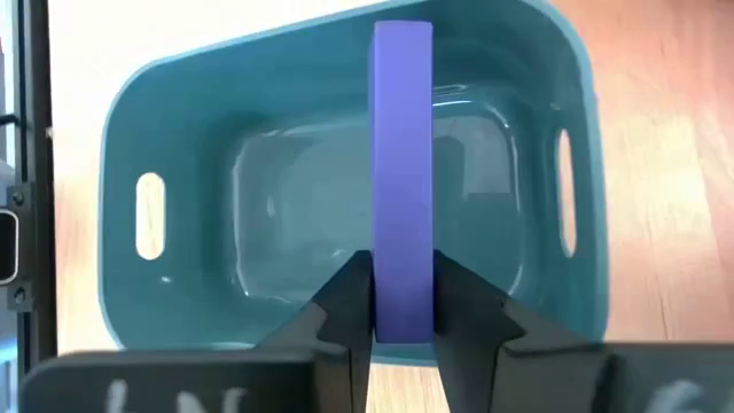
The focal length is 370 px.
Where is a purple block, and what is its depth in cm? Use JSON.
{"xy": [403, 172], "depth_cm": 8.2}
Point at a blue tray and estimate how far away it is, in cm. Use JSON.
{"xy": [172, 103], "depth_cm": 14.0}
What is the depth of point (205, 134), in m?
0.159
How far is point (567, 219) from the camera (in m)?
0.124
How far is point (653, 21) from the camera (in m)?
0.126
